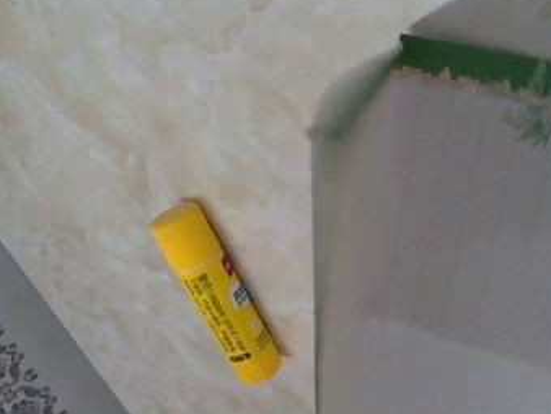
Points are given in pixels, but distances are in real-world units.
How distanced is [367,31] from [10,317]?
0.611m

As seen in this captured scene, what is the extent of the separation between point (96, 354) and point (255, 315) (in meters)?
0.347

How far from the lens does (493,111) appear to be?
0.166 meters

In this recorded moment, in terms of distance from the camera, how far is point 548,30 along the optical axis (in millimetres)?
148

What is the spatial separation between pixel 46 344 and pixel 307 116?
57.4 cm

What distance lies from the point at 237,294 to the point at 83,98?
0.410 ft

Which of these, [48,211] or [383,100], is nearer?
[383,100]

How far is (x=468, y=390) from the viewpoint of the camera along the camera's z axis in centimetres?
22.5

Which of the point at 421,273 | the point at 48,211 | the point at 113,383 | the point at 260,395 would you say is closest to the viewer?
the point at 421,273

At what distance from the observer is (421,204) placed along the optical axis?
198mm

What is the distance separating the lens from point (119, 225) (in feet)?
1.282

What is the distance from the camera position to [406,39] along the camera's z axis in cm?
17.7

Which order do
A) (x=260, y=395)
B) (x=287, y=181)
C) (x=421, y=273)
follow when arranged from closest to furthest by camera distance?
(x=421, y=273), (x=287, y=181), (x=260, y=395)

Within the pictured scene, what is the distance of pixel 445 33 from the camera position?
0.549 feet

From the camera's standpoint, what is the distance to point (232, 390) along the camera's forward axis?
41.8cm

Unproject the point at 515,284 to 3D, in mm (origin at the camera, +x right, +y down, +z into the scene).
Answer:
(73, 23, 189)

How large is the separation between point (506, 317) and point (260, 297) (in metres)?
0.144

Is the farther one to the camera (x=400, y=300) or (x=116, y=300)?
(x=116, y=300)

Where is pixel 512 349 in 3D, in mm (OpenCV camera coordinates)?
(78, 47, 203)

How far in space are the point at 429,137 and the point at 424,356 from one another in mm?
91

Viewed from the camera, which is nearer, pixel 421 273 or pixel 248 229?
pixel 421 273

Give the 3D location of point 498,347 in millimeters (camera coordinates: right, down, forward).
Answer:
(74, 47, 207)

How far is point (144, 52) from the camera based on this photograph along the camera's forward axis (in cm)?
27.1
